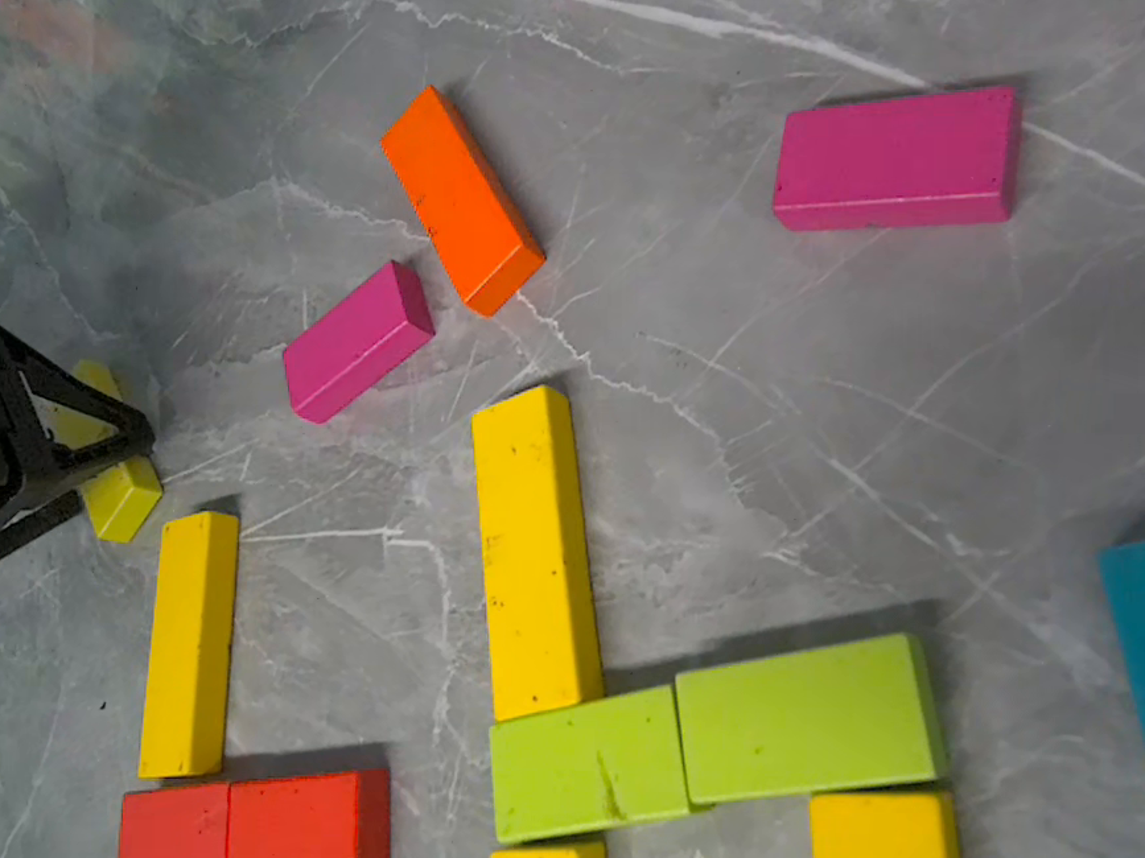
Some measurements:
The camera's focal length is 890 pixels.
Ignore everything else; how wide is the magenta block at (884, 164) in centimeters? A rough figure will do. 3 centimetres
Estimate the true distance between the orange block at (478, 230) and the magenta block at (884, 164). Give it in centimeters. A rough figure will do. 14 centimetres
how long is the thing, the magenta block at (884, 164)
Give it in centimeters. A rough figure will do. 6 centimetres
